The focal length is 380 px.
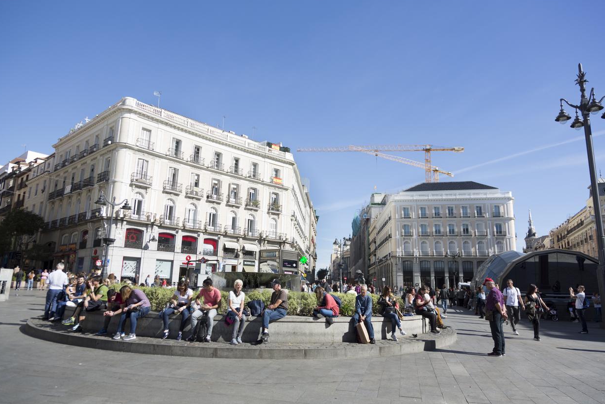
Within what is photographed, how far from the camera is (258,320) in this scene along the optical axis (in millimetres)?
8189

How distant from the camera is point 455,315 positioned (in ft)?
70.5

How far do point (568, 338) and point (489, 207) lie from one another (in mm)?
56686

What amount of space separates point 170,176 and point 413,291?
3037cm

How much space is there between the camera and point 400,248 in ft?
213

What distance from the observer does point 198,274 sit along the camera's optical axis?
1314 inches

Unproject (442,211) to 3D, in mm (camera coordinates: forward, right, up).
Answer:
(64861, 24059, -1648)

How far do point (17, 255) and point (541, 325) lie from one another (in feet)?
157

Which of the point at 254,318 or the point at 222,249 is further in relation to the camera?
the point at 222,249

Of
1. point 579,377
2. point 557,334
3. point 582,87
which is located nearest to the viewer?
point 579,377

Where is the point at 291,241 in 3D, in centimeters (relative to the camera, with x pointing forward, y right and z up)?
(4605, -132, -484)

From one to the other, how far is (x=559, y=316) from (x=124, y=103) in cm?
3697

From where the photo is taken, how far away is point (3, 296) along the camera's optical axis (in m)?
19.4

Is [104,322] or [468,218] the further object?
[468,218]

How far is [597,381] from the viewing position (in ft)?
20.2

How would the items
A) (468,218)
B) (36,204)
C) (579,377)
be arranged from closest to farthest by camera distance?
(579,377) → (36,204) → (468,218)

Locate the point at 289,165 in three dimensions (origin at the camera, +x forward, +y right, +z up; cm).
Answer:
(4680, -159, 455)

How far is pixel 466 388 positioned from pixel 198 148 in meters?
37.9

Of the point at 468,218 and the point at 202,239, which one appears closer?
the point at 202,239

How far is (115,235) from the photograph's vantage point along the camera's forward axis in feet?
106

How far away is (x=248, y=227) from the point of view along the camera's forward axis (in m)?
41.8

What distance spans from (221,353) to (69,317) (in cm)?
537

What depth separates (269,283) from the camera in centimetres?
1647
